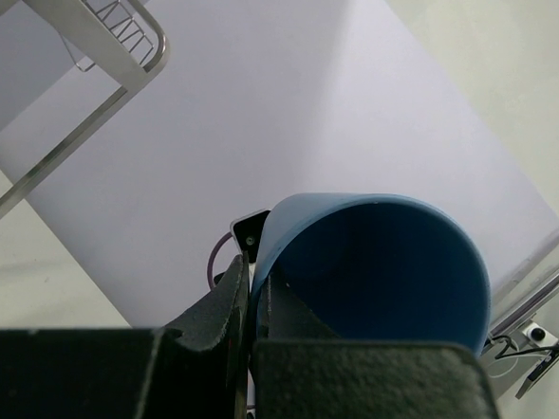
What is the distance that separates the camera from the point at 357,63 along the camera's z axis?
819mm

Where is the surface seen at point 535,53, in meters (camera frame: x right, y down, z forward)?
(0.584, -0.356, 0.856)

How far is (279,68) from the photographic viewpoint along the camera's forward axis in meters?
0.817

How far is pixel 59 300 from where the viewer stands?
62.0 cm

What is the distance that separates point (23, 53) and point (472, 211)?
37.77 inches

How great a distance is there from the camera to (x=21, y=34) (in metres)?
0.664

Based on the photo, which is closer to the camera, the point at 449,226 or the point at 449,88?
the point at 449,226

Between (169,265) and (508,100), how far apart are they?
33.25 inches

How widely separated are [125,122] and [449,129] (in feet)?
2.321

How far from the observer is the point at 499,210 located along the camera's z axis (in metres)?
0.808

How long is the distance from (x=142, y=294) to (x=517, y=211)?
2.740 feet

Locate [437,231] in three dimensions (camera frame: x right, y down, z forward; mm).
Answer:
(59, 8, 138)

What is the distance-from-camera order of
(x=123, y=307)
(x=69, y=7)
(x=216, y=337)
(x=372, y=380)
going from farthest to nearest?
(x=123, y=307), (x=69, y=7), (x=216, y=337), (x=372, y=380)

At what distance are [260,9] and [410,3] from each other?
34.1 centimetres

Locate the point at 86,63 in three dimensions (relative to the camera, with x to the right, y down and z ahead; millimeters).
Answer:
(-426, -324, 816)

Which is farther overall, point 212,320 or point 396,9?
point 396,9

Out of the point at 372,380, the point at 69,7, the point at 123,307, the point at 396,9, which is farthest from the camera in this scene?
the point at 396,9

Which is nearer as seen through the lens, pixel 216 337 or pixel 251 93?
pixel 216 337

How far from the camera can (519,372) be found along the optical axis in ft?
2.460

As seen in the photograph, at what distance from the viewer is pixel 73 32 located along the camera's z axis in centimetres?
31.0

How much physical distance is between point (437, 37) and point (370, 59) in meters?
0.171

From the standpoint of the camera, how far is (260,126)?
812mm

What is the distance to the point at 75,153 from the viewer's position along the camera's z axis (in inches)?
31.87
